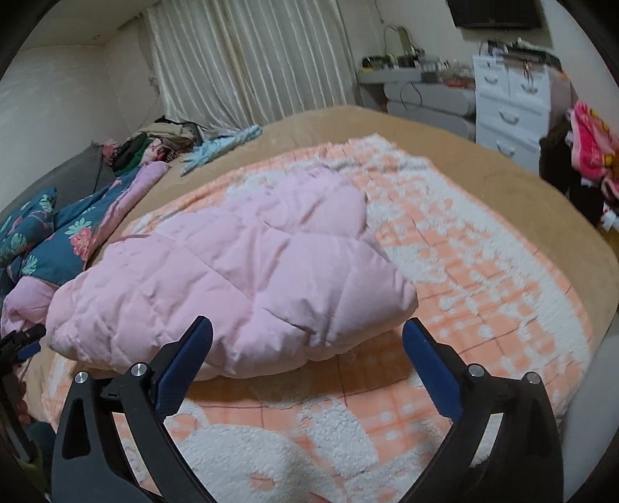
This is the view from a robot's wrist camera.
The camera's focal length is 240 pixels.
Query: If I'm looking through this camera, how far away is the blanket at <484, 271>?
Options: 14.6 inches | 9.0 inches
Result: 9.0 inches
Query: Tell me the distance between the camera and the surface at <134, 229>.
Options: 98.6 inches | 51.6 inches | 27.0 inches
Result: 27.0 inches
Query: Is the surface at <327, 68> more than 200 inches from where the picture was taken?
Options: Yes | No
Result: No
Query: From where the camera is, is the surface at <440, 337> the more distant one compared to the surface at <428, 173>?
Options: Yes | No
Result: No
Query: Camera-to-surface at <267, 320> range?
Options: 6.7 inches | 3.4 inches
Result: 6.7 inches
